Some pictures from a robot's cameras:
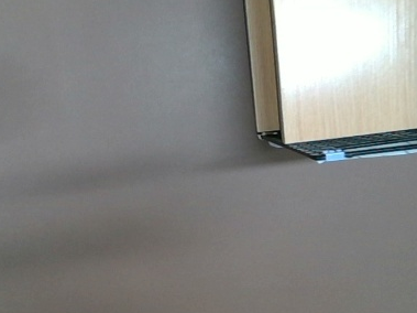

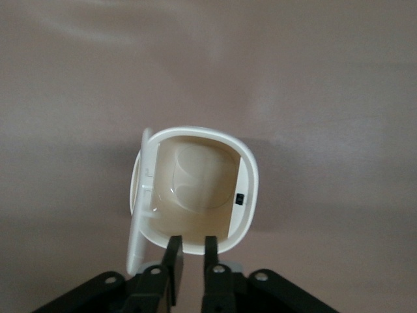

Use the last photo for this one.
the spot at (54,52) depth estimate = 40.7 cm
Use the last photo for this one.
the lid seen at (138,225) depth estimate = 26.8 cm
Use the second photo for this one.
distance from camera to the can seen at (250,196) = 25.9 cm
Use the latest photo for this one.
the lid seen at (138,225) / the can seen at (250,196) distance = 12.3 cm
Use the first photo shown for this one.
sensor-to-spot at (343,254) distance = 63.7 cm
